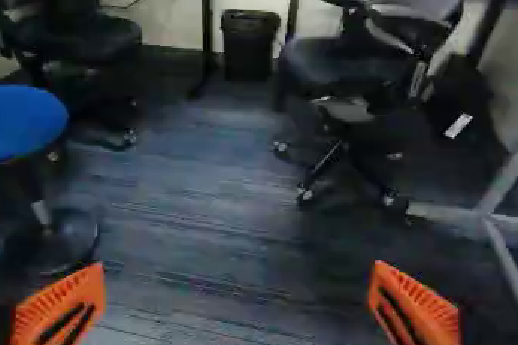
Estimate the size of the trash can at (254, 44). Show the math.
Actual size ~ 31.8 cm
Endpoints: (224, 44), (272, 44)
Size in the image = 272 - 224 = 48 px
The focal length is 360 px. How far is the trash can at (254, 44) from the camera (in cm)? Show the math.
Depth = focal length * actual size / size in the image = 360 * 31.8 / 48 = 238.5 cm
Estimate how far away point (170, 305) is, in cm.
114.8
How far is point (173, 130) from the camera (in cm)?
195.5
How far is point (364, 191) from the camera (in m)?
1.603
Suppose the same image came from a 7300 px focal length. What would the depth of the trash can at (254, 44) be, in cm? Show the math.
Depth = focal length * actual size / size in the image = 7300 * 31.8 / 48 = 4836.2 cm
